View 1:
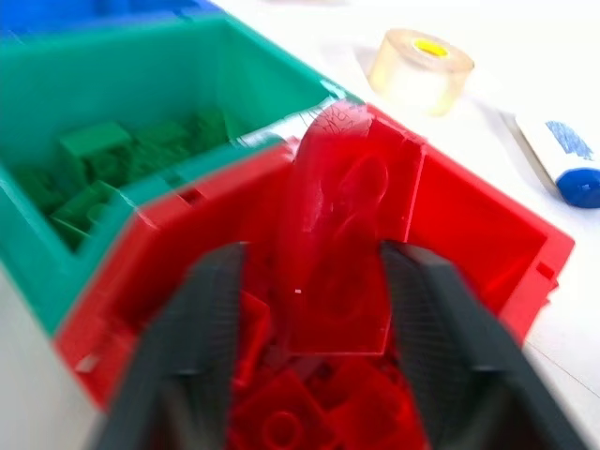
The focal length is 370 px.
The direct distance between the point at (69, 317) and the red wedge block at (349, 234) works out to 0.099 m.
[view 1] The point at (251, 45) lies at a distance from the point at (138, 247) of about 0.170 m.
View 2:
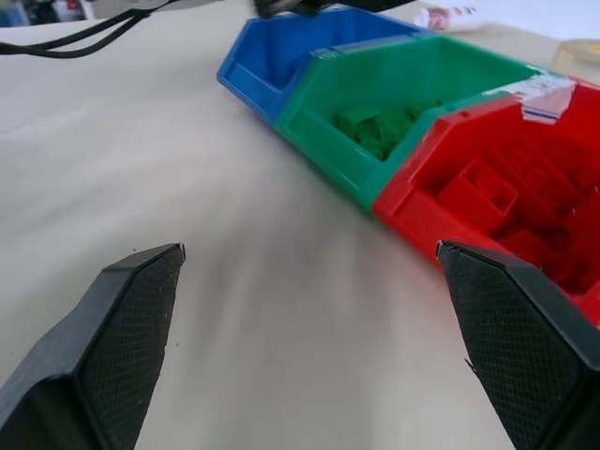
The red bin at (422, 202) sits 0.212 m from the camera.
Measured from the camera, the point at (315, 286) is 0.220 m away.
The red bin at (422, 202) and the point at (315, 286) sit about 0.079 m from each other.
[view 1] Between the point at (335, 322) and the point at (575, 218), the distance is 0.319 m.
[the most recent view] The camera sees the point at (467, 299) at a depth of 0.087 m.
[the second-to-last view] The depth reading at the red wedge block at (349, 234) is 0.103 m.
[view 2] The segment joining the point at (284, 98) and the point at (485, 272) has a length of 0.248 m.
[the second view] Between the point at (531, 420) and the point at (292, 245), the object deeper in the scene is the point at (292, 245).
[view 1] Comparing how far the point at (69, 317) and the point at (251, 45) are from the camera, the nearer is the point at (69, 317).
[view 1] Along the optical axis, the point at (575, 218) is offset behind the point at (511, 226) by 0.141 m.
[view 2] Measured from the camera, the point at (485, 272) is 0.079 m away.
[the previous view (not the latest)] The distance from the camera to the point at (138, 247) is 0.117 m.
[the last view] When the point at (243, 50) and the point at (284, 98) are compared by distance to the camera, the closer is the point at (284, 98).
